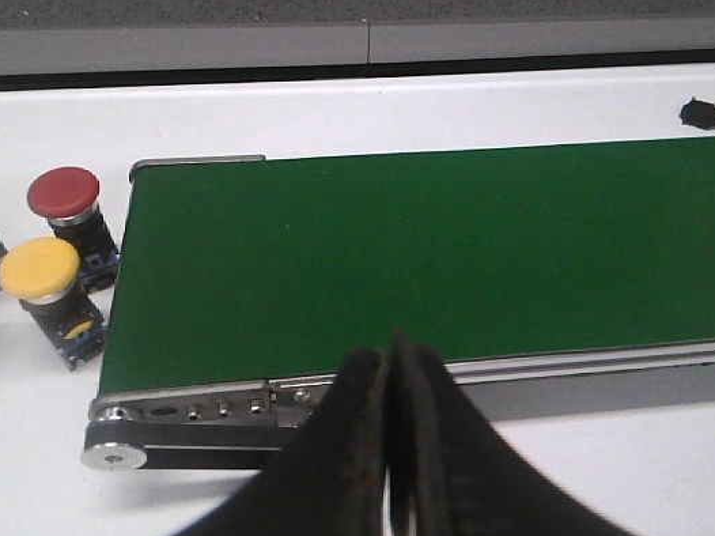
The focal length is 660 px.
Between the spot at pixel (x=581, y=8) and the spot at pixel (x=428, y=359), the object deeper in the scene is the spot at pixel (x=581, y=8).
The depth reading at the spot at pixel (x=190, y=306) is 13.6 in.
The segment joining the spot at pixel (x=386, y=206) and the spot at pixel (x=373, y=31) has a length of 8.6 in.
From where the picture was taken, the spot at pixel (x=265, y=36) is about 21.0 in away.
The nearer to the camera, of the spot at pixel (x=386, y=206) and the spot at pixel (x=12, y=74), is the spot at pixel (x=386, y=206).
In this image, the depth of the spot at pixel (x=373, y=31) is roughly 21.3 in.
